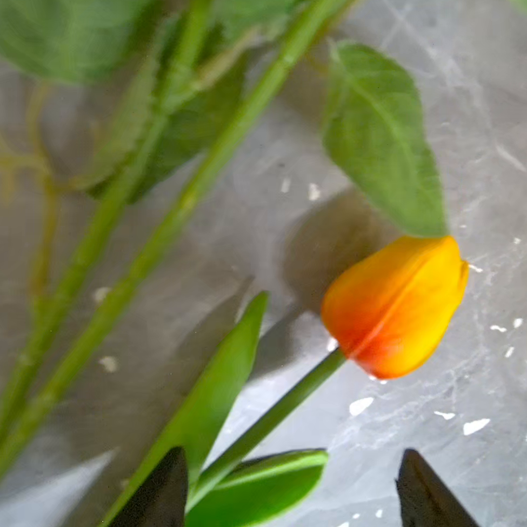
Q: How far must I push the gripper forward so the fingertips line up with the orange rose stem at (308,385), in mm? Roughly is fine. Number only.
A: 31
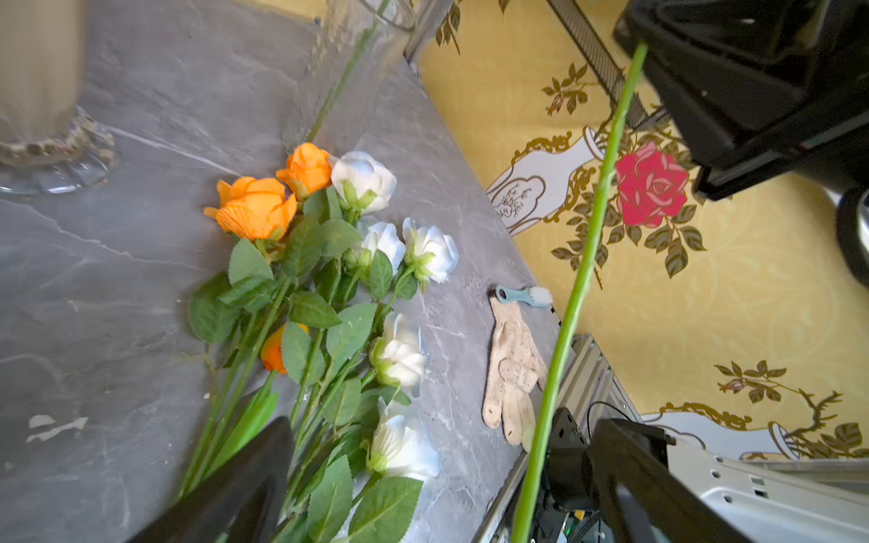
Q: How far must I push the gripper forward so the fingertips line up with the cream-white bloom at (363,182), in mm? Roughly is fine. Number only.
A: 268
